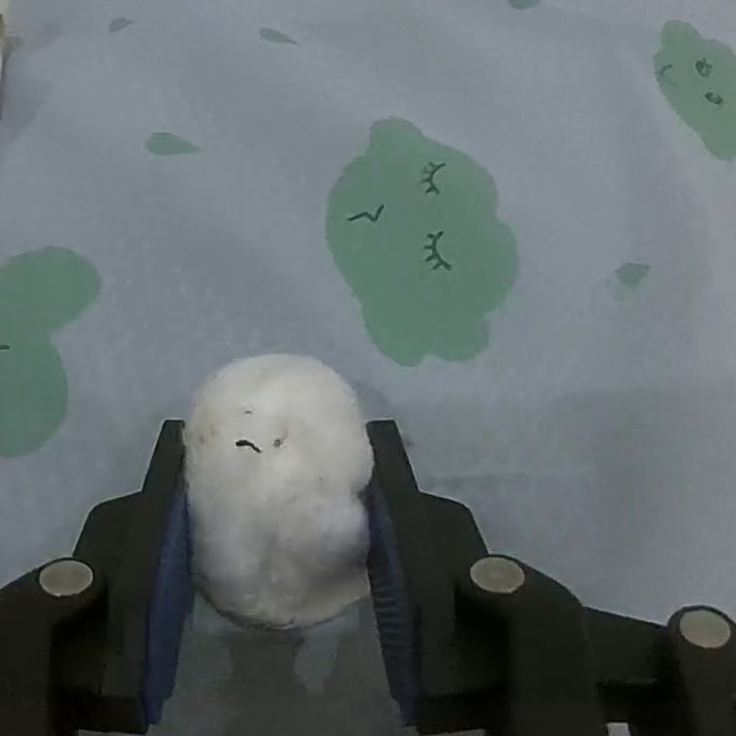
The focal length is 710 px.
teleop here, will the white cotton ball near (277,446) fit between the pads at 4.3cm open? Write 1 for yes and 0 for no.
1
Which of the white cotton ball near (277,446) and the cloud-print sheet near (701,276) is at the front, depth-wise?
the white cotton ball
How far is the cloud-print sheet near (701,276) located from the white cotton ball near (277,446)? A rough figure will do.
12cm
